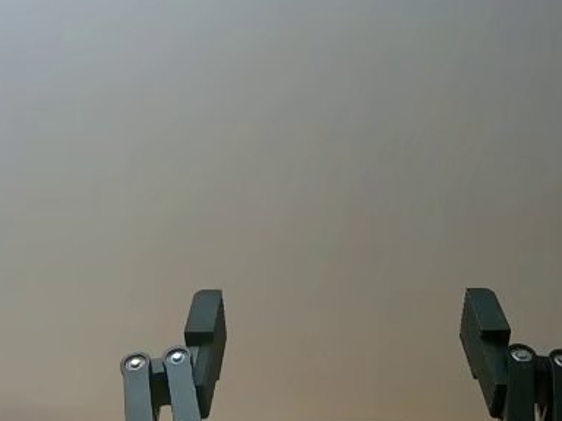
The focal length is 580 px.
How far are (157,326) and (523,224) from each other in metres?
0.298

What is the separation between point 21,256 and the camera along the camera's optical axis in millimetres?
499

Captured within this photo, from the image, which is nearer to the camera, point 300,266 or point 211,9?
point 211,9

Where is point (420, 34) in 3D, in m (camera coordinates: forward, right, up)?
(0.373, 0.093, 0.117)

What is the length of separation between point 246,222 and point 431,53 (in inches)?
7.16

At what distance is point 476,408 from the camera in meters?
0.433

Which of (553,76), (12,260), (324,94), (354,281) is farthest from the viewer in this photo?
(12,260)

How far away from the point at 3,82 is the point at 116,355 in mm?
243

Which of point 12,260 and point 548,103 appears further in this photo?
point 12,260

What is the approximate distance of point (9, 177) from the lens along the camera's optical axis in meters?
0.482

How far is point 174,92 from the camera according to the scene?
428 millimetres

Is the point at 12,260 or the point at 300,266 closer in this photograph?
the point at 300,266

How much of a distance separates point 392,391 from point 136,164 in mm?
266

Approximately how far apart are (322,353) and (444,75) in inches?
9.02

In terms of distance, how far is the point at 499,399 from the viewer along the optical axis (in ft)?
0.470

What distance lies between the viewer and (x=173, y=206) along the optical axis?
0.453m

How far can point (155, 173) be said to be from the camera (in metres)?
0.449

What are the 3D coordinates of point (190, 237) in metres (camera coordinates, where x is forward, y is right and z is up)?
(0.456, -0.070, -0.021)

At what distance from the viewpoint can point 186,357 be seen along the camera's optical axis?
15.3 cm

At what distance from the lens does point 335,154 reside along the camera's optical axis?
41.0cm

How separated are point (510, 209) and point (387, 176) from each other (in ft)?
0.287

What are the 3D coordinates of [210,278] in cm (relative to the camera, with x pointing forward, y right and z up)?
(46.1, -5.6, -5.4)

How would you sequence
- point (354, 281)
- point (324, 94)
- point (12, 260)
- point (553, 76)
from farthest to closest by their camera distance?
point (12, 260) → point (354, 281) → point (324, 94) → point (553, 76)
